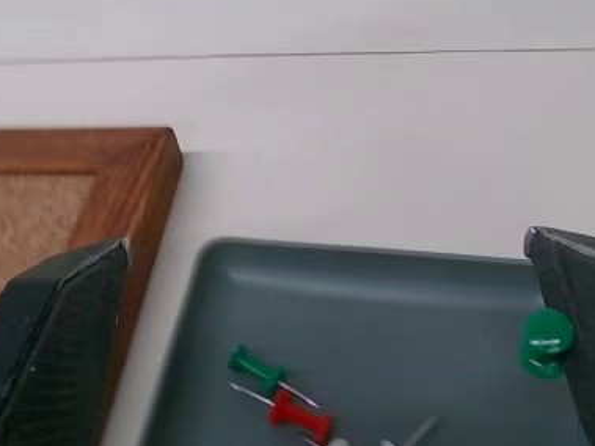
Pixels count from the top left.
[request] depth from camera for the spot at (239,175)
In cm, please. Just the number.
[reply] 19.3
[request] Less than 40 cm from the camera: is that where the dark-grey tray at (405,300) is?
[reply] yes
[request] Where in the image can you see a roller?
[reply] not visible
